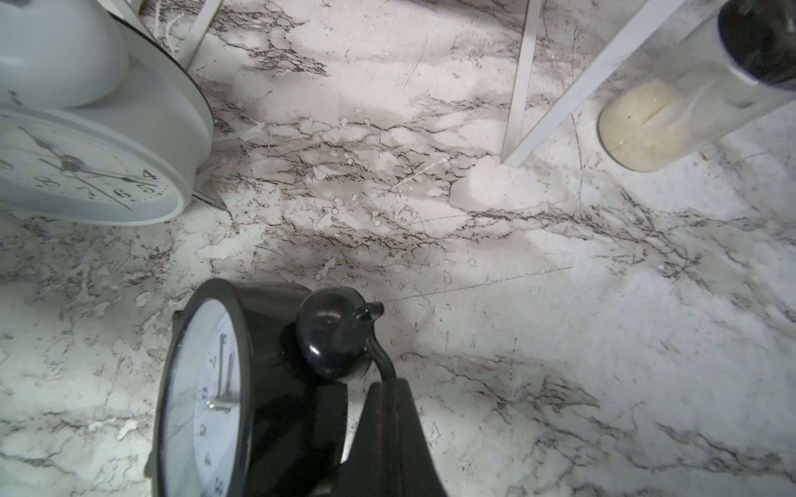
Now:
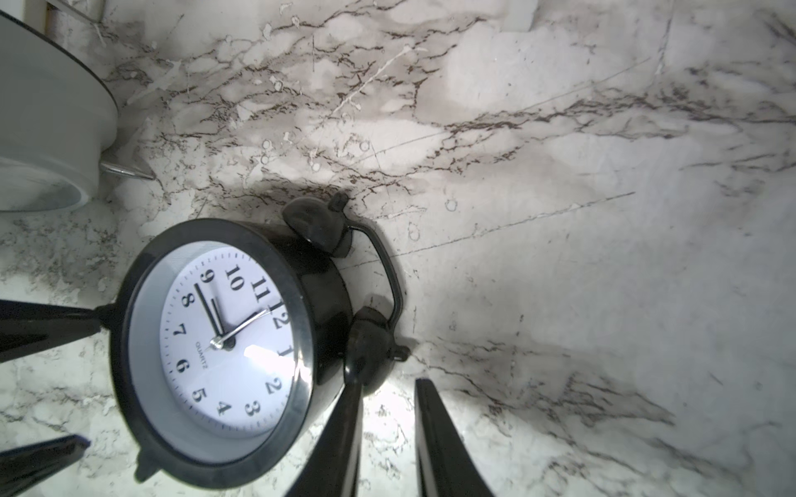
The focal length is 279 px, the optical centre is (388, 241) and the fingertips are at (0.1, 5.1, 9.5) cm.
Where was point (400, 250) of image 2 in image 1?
[437, 289]
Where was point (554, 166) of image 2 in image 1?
[531, 246]
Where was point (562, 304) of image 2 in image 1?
[538, 331]
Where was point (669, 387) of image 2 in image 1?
[595, 384]
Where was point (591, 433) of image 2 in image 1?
[558, 417]
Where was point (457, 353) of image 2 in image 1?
[476, 364]
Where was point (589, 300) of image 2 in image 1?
[552, 329]
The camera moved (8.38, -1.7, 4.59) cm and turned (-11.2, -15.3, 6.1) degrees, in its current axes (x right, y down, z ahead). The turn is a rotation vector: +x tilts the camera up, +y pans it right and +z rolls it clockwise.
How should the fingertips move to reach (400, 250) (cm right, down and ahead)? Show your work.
Match in image 1: (437, 289)
Lens distortion: small
With the camera's turn undone = (437, 289) rotated by (11.2, 15.3, -6.1) degrees = (521, 225)
Parallax in x = 521 - 400 = 121 px
Pixels from centre = 521 - 388 = 133 px
Depth = (focal length * move right - pixels from centre * move ahead) / parallax = (279 * 8.38 - 133 * 4.59) / 121 = (2338.02 - 610.47) / 121 = 1727.55 / 121 = 14.3 cm
Right of the camera = (x - centre x) * depth / focal length = (400 - 388) * 14.3 / 279 = 0.6 cm
Down from the camera = (y - centre y) * depth / focal length = (250 - 241) * 14.3 / 279 = 0.5 cm
Offset = (right, down, depth) - fingertips = (0.6, 0.5, 14.3) - (0.1, 5.1, 9.5) = (0.5, -4.6, 4.8) cm
Between the fingers? no
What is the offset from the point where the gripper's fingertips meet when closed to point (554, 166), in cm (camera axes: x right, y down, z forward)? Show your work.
Match in image 1: (531, 246)
Lens distortion: small
With the camera's turn undone = (531, 246) rotated by (11.2, 15.3, -6.1) degrees = (645, 162)
Parallax in x = 645 - 554 = 91 px
Pixels from centre = 645 - 388 = 257 px
Depth = (focal length * move right - pixels from centre * move ahead) / parallax = (279 * 8.38 - 257 * 4.59) / 91 = (2338.02 - 1179.63) / 91 = 1158.39 / 91 = 12.7 cm
Right of the camera ≈ 7.6 cm
Down from the camera ≈ -3.2 cm
Offset = (right, down, depth) - fingertips = (7.6, -3.2, 12.7) - (0.1, 5.1, 9.5) = (7.5, -8.3, 3.2) cm
Between the fingers? no
